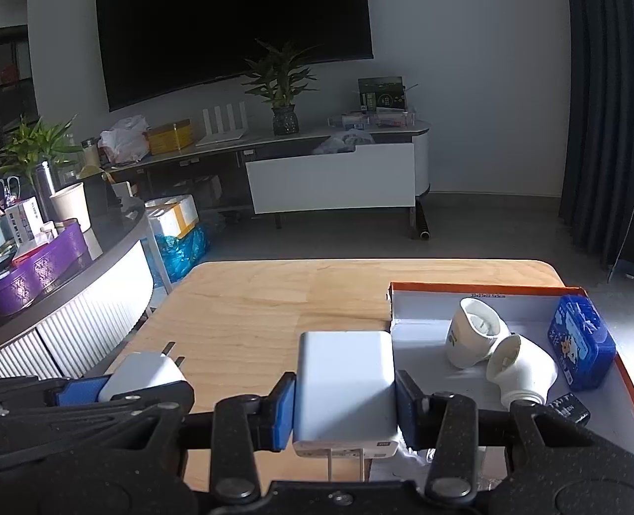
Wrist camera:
**Question:** Find the blue box and give the pixel.
**Answer:** 582,343

**Question:** Locate a white cup and estimate the distance from the camera (m).
**Answer:** 472,333, 0.287 m

**Question:** Locate the larger white power adapter with one point.
**Answer:** 347,388

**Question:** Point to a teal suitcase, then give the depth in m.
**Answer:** The camera can't see the teal suitcase from here.

**Question:** The spot at pixel 200,84 from the white pipe elbow @ 522,371, distance?
**Answer:** 1.706 m

**Question:** Not the pixel distance, the real one: how far is the spot at pixel 264,412 from the spot at pixel 60,210?
**Answer:** 0.800 m

